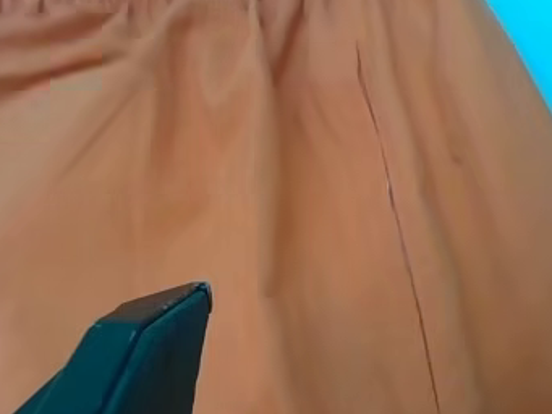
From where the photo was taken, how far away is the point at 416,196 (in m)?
0.173

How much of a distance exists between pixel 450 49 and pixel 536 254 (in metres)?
0.075

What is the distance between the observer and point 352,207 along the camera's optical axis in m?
0.179

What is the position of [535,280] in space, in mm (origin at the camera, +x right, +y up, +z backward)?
(64, -18, -152)

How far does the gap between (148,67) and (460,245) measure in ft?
0.405

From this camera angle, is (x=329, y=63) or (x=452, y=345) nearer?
(x=452, y=345)

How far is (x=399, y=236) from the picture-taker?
0.169 m

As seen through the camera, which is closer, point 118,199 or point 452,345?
point 452,345

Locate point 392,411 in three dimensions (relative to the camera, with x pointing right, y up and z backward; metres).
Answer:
(0.027, -0.047, -0.143)

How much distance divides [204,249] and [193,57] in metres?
0.078

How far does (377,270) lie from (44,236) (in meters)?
0.103

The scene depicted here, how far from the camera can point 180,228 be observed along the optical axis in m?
0.191

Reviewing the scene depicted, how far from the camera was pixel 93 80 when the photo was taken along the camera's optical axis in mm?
232

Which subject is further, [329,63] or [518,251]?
[329,63]

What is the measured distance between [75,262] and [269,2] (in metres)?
0.114

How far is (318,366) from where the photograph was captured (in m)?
0.153

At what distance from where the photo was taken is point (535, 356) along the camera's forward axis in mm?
141

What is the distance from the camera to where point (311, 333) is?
0.159 metres

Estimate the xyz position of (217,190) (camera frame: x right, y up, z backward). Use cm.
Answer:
(-1.7, 0.5, -19.4)

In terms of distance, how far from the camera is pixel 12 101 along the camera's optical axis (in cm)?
24.0

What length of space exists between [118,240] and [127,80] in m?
0.060
